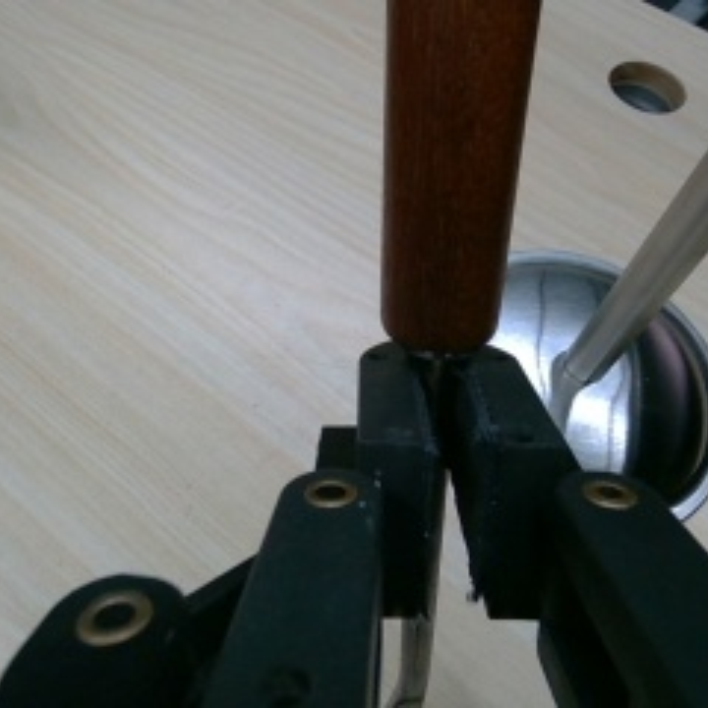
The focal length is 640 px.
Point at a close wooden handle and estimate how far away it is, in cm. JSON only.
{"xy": [458, 39], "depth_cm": 7.0}
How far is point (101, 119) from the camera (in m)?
0.353
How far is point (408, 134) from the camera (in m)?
0.078
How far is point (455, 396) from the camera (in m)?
0.094
